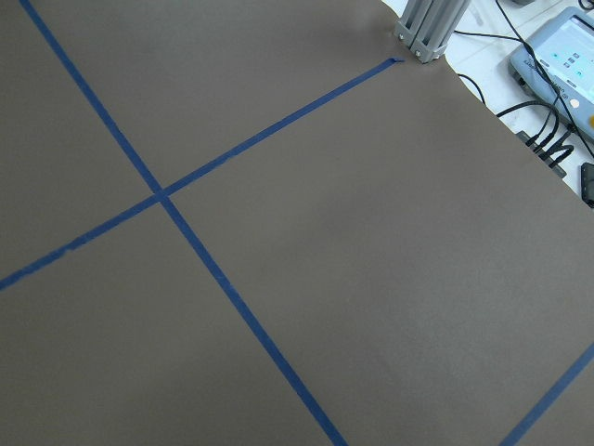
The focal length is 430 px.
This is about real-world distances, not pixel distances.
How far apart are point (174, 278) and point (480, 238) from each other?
330mm

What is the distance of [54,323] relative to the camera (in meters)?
0.388

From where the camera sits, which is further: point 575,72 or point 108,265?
point 575,72

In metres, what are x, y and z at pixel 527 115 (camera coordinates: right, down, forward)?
(0.368, -0.170, 0.687)

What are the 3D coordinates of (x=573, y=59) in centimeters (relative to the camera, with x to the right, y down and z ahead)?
(46.2, -27.2, 71.8)

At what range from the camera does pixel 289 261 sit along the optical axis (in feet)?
1.440

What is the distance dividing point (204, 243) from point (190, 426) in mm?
167

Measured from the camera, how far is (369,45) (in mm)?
568

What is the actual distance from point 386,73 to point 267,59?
6.03 inches

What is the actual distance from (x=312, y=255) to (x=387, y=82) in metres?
0.257

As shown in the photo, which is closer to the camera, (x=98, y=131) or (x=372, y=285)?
(x=372, y=285)

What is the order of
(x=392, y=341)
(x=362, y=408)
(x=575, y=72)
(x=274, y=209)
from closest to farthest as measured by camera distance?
(x=362, y=408) → (x=392, y=341) → (x=274, y=209) → (x=575, y=72)

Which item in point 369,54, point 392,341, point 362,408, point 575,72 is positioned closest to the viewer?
point 362,408

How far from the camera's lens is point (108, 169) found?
45.3 cm

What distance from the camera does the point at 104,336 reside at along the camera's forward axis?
15.29 inches

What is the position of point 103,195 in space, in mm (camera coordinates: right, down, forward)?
(-200, -27, 442)

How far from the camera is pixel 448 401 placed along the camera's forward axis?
40.4 cm

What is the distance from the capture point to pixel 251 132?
494 millimetres

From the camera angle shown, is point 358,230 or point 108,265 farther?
point 358,230

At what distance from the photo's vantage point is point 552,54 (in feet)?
2.355

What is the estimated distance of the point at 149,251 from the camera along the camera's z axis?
425 millimetres

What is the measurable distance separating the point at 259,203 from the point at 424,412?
0.259 m

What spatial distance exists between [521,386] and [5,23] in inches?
27.61
